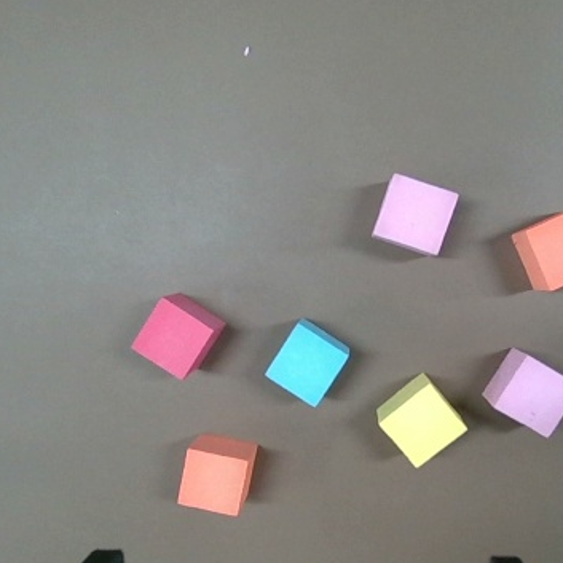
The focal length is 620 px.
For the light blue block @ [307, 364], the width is 6 cm.
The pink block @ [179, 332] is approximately 7 cm in width.
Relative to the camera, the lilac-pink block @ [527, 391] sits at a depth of 60 cm.
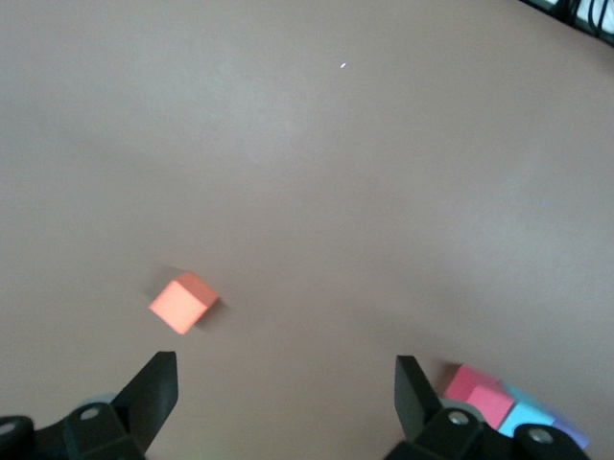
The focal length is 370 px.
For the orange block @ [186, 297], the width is 8 cm.
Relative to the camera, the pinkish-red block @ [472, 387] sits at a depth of 54 cm.
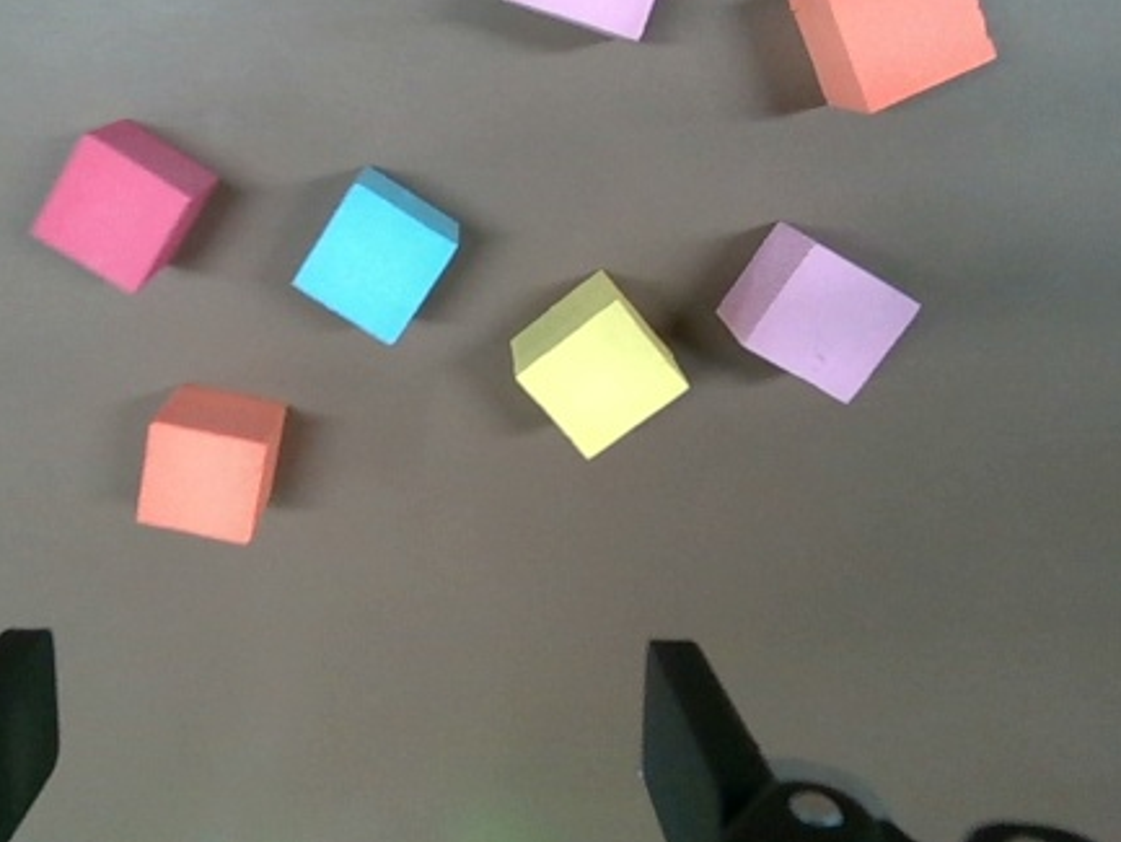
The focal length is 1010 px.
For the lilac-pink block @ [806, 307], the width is 8 cm.
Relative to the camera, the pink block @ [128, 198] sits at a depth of 49 cm.
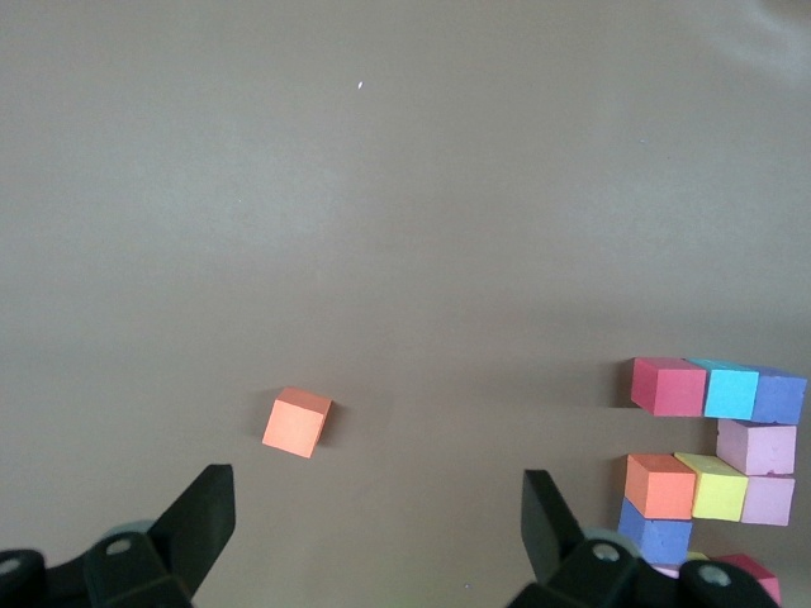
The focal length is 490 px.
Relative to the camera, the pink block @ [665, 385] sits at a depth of 59 cm.
